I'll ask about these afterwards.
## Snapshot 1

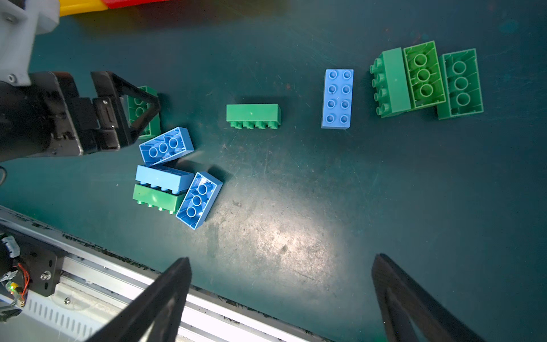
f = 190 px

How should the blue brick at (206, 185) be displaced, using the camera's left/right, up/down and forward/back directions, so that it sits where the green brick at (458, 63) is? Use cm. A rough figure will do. right 29, up 13, back 4
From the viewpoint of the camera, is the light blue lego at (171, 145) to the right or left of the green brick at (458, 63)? left
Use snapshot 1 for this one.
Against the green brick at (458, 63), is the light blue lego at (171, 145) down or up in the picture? down
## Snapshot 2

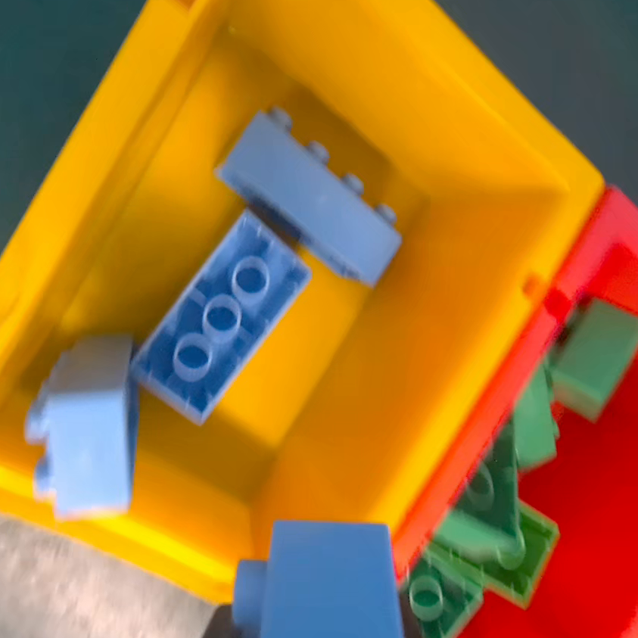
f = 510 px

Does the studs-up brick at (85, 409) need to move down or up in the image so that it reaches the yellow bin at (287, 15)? up
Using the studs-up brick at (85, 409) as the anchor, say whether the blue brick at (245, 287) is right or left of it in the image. right
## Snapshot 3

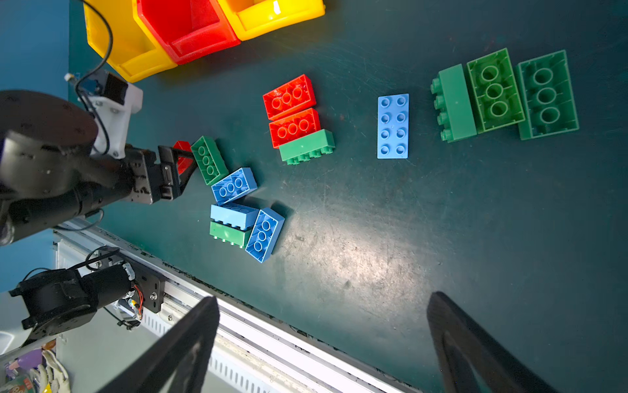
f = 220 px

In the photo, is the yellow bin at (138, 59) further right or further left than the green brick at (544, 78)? left
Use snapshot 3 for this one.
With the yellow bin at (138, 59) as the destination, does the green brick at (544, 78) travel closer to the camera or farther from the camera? farther
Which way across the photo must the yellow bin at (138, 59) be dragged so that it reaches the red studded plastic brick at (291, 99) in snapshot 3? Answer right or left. right
